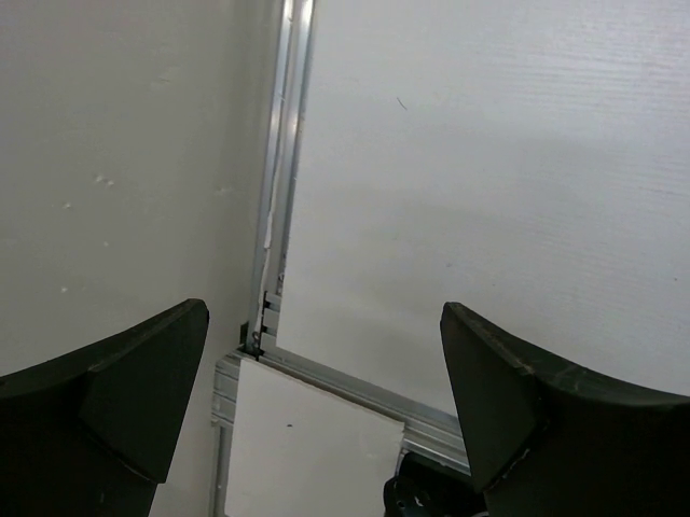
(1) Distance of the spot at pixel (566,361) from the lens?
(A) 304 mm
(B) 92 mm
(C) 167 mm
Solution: (B) 92 mm
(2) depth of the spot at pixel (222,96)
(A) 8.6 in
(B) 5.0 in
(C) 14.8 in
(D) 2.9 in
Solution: (C) 14.8 in
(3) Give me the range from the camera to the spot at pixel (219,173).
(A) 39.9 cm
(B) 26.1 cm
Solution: (A) 39.9 cm
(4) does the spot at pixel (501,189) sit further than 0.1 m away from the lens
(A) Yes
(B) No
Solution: (A) Yes
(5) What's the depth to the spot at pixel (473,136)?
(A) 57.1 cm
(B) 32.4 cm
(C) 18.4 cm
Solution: (B) 32.4 cm
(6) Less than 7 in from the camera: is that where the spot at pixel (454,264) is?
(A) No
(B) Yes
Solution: (A) No
